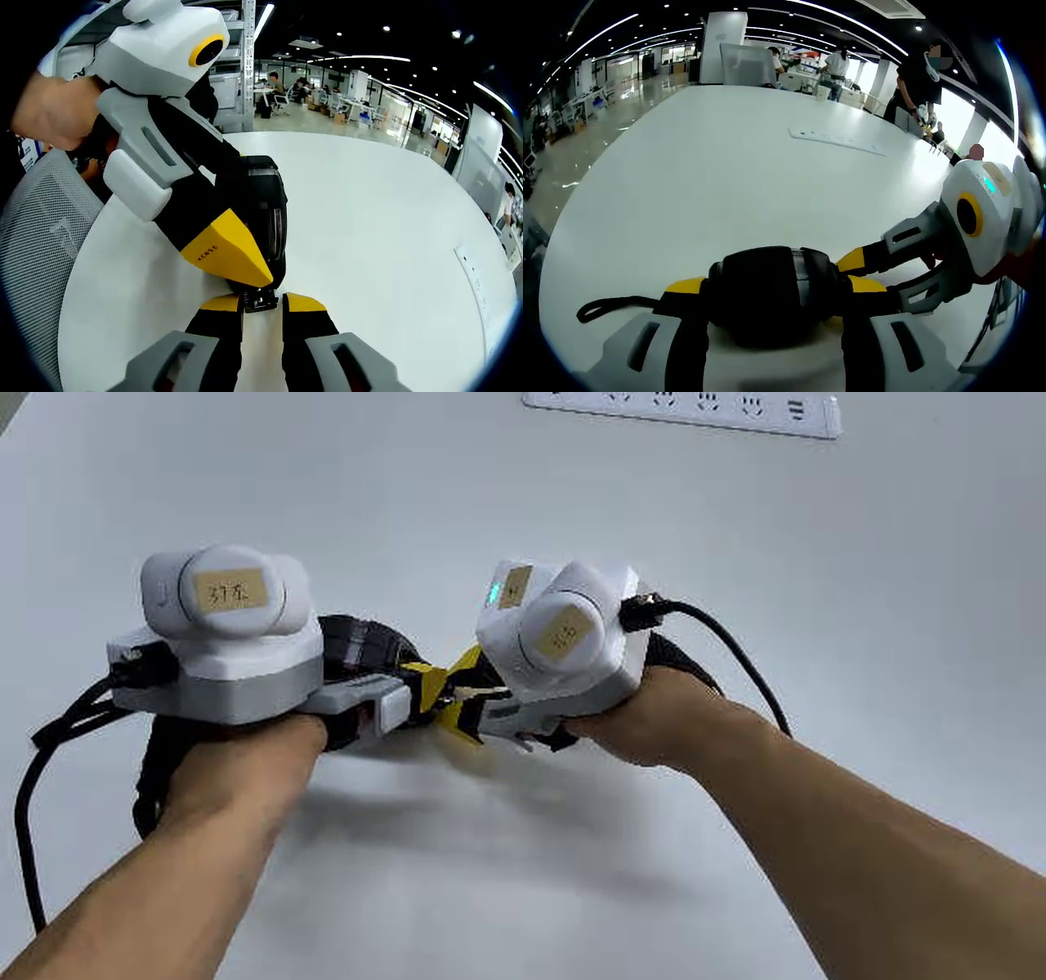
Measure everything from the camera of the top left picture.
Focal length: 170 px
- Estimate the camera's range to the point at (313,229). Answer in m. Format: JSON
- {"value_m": 0.18}
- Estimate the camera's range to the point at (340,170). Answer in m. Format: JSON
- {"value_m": 0.28}
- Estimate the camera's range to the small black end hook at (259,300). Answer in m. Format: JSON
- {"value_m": 0.11}
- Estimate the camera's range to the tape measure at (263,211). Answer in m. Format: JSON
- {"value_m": 0.09}
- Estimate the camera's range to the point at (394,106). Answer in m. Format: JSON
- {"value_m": 3.32}
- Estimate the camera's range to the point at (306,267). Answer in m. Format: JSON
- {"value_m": 0.14}
